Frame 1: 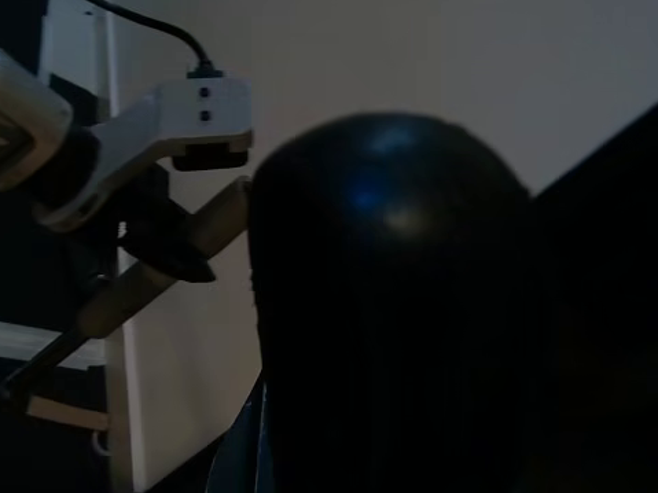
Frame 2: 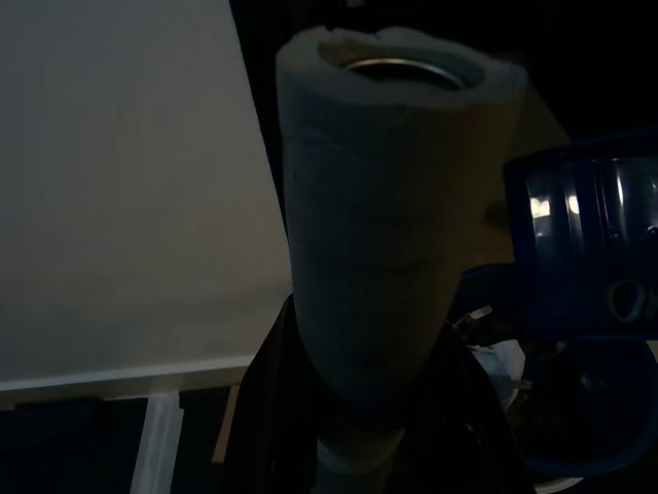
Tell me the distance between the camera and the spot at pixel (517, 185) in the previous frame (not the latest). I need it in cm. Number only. 8.1
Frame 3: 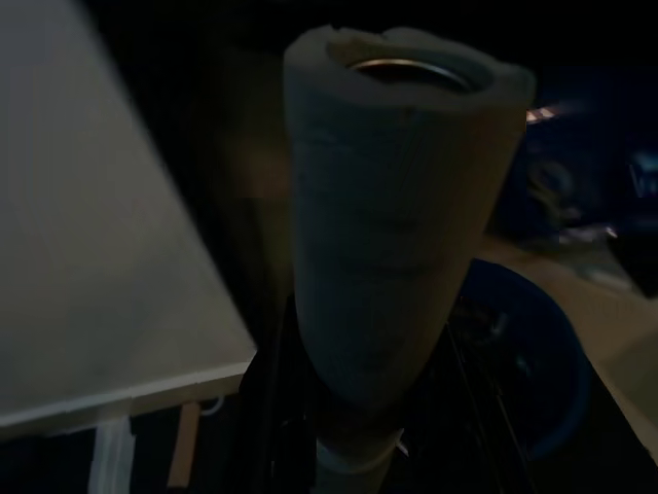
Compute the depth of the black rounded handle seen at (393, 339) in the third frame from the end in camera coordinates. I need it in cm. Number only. 6.1
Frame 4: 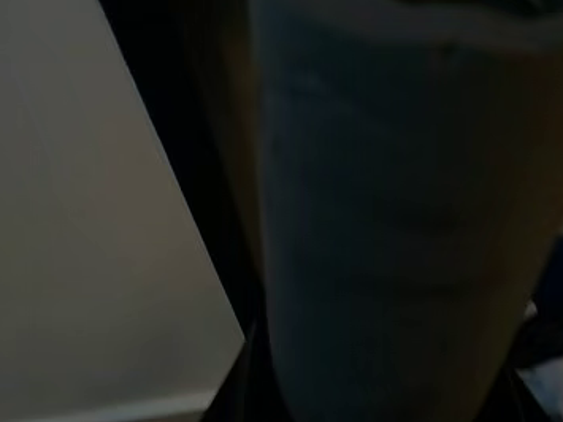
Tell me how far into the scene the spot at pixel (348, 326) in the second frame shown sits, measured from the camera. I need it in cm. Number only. 6.1
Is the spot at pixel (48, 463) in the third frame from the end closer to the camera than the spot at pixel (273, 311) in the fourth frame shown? no
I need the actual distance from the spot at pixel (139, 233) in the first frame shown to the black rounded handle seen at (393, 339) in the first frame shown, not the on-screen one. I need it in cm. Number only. 25.3
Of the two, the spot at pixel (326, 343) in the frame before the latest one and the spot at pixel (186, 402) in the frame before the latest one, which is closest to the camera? spot at pixel (326, 343) in the frame before the latest one
